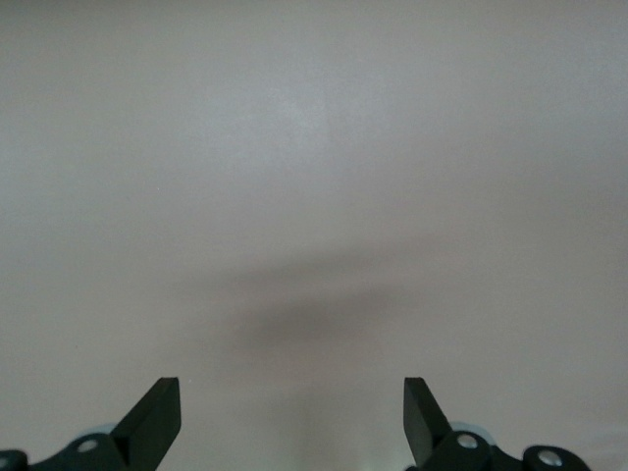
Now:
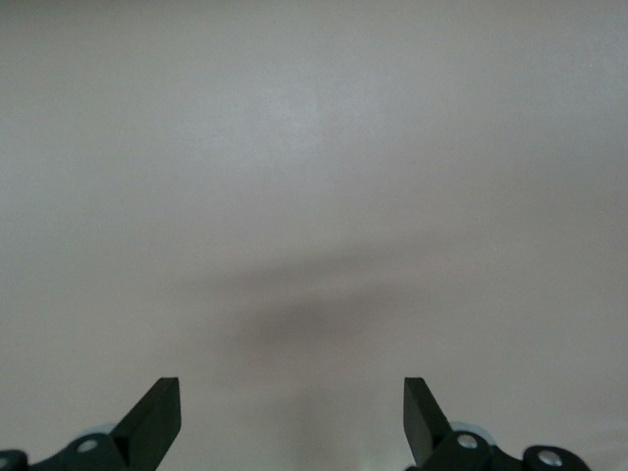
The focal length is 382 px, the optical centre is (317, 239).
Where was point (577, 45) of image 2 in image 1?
[584, 49]
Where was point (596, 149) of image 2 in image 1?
[600, 153]
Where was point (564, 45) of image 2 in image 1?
[571, 49]
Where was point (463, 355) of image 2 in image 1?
[465, 357]
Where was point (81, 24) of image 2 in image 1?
[87, 18]
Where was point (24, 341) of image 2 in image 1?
[24, 339]
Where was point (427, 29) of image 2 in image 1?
[435, 31]
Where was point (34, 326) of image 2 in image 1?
[35, 323]
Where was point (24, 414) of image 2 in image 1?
[23, 412]
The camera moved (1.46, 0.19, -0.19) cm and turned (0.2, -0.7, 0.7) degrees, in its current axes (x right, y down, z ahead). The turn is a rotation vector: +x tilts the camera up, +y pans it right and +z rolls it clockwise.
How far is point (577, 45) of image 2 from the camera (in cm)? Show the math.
Same point in image 1: (584, 49)
Lens distortion: small
Corrected for the turn = (584, 49) rotated by (-0.2, 0.7, -0.7) degrees = (588, 46)
Disparity in x = 588 - 577 = 11 px
Pixels from centre = 588 - 317 = 271 px
Depth = (focal length × move right - pixels from centre × move ahead) / disparity = (382 × 1.46 - 271 × (-0.19)) / 11 = (557.72 - (-51.49)) / 11 = 609.21 / 11 = 55.4 cm
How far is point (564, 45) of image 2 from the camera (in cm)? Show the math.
Same point in image 1: (571, 49)
Lens distortion: small
Corrected for the turn = (571, 49) rotated by (-0.2, 0.7, -0.7) degrees = (575, 46)
Disparity in x = 575 - 564 = 11 px
Pixels from centre = 575 - 317 = 258 px
Depth = (focal length × move right - pixels from centre × move ahead) / disparity = (382 × 1.46 - 258 × (-0.19)) / 11 = (557.72 - (-49.02)) / 11 = 606.74 / 11 = 55.2 cm
